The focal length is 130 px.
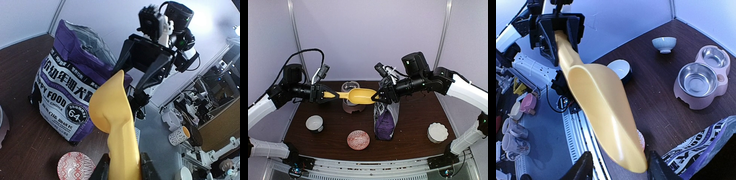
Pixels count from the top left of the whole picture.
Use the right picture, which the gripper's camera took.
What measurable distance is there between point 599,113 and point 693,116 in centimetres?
36.9

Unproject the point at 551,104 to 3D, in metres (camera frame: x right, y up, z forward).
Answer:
(-0.363, -0.083, 0.622)

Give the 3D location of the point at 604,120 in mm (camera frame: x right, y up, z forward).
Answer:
(-12, -28, 111)

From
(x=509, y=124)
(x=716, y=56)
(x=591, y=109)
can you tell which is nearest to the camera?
(x=591, y=109)

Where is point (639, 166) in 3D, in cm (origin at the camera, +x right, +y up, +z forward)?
(1.7, -6.1, 8.7)

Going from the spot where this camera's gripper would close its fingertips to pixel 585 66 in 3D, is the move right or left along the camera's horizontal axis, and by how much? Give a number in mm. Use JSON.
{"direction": "left", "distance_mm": 31}

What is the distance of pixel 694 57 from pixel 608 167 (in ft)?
1.811

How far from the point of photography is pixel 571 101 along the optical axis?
1.838ft

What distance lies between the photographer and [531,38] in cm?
17.2

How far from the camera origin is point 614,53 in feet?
2.160

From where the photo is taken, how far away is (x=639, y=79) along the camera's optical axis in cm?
51.6

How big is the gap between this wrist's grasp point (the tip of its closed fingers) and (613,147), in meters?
0.015

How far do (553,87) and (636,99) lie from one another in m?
0.332

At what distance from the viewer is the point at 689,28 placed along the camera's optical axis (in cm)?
58.5

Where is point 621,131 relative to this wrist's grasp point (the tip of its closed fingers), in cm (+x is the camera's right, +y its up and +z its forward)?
(0.1, 2.2, 0.0)

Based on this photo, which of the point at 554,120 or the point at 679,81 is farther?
the point at 554,120

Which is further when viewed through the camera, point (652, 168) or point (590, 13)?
point (590, 13)

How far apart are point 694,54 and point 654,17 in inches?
14.47

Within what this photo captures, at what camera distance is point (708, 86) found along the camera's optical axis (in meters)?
0.359

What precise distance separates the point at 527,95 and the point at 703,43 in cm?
103.1

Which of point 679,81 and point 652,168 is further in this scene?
point 679,81

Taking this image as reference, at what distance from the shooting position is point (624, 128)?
9.1 cm

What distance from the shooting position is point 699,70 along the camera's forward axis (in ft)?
1.281

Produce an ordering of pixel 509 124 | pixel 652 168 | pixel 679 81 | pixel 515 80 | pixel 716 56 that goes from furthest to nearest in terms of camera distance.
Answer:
pixel 515 80 > pixel 509 124 > pixel 716 56 > pixel 679 81 > pixel 652 168

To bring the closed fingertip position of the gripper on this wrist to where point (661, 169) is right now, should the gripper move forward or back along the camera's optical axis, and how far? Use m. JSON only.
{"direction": "back", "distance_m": 0.024}

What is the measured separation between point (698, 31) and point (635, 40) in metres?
0.367

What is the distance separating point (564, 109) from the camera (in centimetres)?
56.6
